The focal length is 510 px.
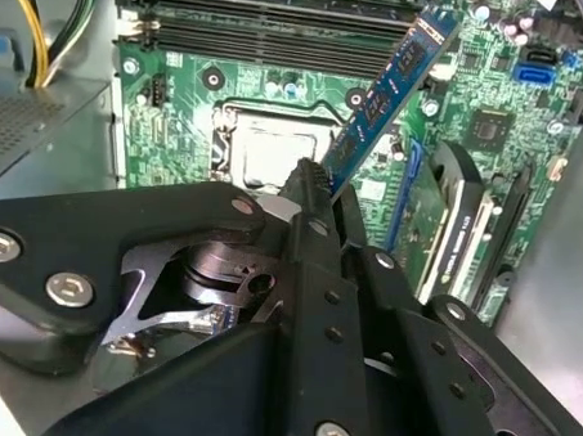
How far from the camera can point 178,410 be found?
0.067 meters

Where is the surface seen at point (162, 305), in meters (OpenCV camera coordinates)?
(-0.027, 0.018, 0.106)

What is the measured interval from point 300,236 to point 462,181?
0.402 ft

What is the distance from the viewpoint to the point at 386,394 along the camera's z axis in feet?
0.291

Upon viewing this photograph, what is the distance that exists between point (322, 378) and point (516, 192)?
0.240 m

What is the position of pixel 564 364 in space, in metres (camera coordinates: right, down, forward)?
(0.141, 0.076, 0.264)

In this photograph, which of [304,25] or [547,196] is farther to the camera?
[547,196]

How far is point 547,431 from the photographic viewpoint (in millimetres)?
94

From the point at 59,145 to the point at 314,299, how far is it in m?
0.180

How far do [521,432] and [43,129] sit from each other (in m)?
0.213

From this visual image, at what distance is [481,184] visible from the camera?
0.217 m

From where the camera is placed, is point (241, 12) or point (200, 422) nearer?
point (200, 422)

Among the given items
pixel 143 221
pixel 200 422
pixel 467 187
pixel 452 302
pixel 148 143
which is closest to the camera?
pixel 200 422

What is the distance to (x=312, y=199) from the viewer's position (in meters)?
0.141

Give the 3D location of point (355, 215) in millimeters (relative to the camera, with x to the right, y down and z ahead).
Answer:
(18, -1, 148)

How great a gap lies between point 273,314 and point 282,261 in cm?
1.7

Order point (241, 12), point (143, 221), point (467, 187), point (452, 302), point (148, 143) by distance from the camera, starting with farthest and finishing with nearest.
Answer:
1. point (148, 143)
2. point (241, 12)
3. point (467, 187)
4. point (452, 302)
5. point (143, 221)

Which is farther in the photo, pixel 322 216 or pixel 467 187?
pixel 467 187

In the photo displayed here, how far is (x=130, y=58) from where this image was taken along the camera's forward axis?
0.262m

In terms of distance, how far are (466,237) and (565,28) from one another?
96mm

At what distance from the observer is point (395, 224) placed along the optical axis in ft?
0.963

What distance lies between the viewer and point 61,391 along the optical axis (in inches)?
2.80

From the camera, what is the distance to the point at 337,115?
10.63 inches
